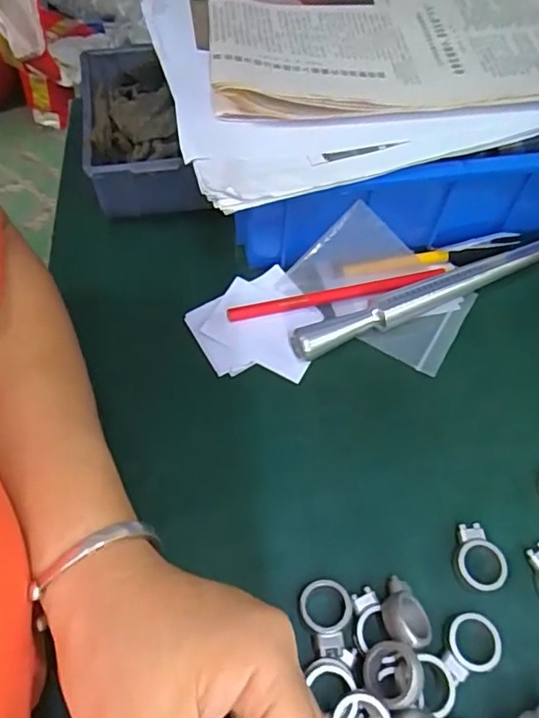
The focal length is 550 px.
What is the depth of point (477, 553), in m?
0.289
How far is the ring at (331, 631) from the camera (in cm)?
27.0
